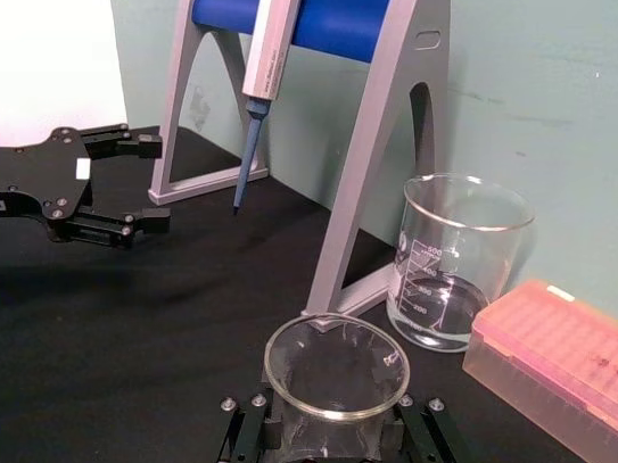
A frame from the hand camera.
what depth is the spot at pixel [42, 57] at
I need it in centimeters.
I'd estimate 86.6 centimeters.
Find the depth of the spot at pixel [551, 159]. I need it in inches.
Its depth is about 13.3 inches.
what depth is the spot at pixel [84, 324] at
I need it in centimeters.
Around 35.5 centimeters.
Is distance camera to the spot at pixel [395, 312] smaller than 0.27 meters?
Nope.
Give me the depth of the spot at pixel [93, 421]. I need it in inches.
11.1 inches or so.
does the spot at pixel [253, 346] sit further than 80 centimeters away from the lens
Nope.
